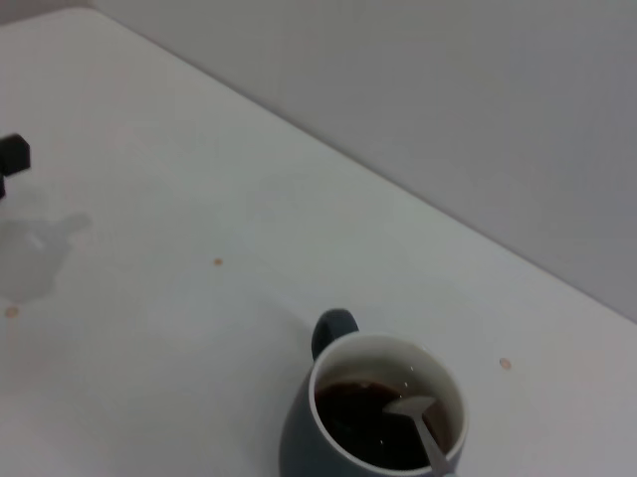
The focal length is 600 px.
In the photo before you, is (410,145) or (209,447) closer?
(209,447)

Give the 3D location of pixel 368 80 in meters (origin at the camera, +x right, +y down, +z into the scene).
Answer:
(0.036, -0.133, 0.506)

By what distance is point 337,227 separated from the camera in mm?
498

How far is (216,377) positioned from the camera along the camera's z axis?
0.380 m

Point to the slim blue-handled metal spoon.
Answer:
(420,426)

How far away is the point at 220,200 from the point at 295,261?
3.49 inches

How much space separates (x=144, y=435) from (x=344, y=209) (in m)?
0.249

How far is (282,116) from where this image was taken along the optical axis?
0.601 m

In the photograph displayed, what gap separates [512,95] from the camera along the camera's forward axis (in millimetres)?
428

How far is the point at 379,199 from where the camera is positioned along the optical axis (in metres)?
0.532

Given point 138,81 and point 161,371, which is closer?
point 161,371

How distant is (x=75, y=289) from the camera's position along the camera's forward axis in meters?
0.411

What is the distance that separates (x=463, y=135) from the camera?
0.474 m

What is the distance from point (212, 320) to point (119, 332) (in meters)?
0.059

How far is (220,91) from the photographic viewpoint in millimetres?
615

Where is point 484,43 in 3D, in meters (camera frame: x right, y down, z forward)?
(0.110, -0.136, 0.419)

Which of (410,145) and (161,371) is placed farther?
(410,145)

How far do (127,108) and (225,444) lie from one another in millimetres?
350
